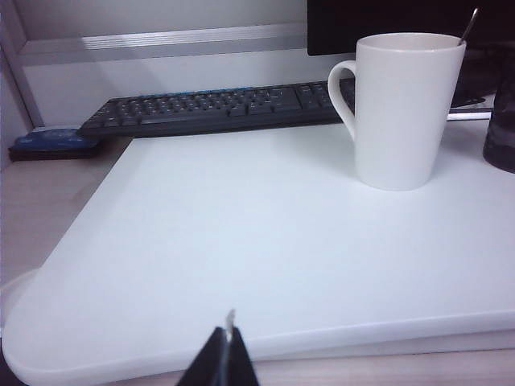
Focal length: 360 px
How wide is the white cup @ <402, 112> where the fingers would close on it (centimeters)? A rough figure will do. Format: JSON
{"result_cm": 12}

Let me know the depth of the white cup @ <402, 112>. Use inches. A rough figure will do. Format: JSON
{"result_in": 12}

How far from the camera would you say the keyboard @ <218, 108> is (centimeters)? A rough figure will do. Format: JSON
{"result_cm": 50}

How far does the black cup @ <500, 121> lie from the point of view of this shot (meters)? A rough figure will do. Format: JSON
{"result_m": 0.35}

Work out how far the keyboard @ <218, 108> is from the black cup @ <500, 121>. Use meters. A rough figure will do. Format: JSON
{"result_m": 0.33}

